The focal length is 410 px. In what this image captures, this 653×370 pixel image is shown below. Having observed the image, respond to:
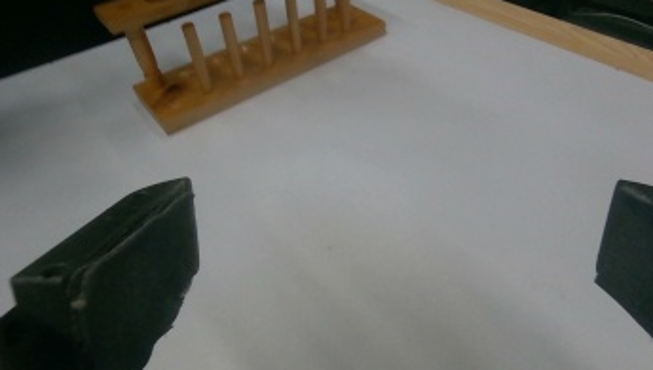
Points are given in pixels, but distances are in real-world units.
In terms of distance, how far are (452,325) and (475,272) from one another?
36 millimetres

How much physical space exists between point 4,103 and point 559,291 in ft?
1.522

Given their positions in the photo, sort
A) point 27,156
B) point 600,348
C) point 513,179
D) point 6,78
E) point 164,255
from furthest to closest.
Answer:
point 6,78
point 27,156
point 513,179
point 600,348
point 164,255

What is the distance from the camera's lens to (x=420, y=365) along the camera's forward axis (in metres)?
0.202

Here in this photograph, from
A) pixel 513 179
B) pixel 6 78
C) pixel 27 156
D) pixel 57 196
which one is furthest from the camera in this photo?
pixel 6 78

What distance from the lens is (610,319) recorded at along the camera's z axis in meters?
0.207

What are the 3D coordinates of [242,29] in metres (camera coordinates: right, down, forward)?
(-0.090, -0.168, 0.444)

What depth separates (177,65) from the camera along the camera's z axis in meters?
0.406

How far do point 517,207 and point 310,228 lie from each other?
0.441 ft

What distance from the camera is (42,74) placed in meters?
0.411

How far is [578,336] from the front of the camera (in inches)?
8.00

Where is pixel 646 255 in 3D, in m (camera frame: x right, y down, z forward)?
(0.058, 0.013, 0.071)

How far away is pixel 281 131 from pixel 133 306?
0.266 meters

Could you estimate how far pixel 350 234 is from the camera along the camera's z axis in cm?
25.8

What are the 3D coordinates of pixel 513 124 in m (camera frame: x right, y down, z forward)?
(0.148, -0.048, 0.315)

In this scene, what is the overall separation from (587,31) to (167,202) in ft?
1.702

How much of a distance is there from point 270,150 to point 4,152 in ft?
0.688

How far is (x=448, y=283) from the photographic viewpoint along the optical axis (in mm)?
230

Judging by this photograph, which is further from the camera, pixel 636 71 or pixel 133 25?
pixel 636 71

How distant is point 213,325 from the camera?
226 millimetres

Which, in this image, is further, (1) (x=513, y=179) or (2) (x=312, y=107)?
(2) (x=312, y=107)

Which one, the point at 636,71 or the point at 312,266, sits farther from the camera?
the point at 636,71

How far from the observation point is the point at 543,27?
0.453 m
